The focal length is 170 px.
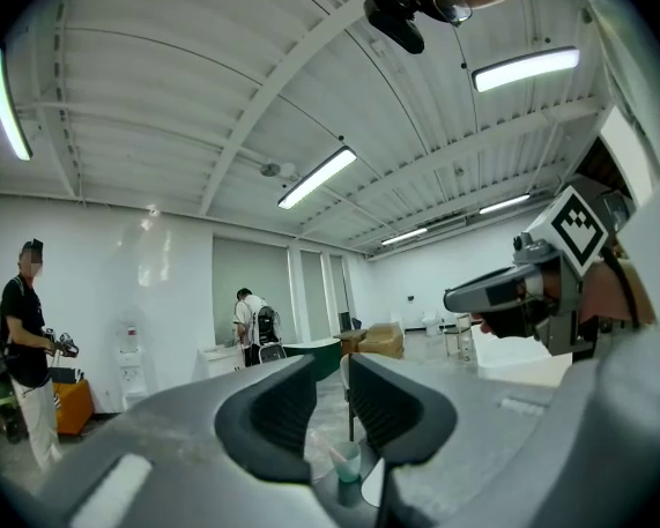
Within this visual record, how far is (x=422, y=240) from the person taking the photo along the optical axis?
13.829ft

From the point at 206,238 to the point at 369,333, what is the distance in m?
3.23

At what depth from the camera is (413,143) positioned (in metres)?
1.70

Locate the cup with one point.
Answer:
(347, 463)

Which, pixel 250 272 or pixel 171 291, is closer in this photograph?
pixel 171 291

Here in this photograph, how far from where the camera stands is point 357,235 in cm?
433.4

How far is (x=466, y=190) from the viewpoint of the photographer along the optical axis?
266.3 centimetres

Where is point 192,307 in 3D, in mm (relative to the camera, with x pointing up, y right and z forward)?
(-593, -1842, 1934)

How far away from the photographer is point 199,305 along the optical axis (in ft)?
6.61

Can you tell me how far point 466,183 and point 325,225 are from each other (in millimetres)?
2807

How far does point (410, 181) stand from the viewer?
2423mm

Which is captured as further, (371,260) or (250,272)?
(371,260)

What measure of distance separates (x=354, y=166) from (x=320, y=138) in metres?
0.63

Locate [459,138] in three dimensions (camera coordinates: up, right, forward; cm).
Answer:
(151.6, 156.8, 155.7)

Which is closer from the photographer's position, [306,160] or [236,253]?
[306,160]

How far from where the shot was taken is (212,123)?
3.640ft

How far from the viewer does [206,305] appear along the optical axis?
2089 millimetres

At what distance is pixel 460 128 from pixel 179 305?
4.05m
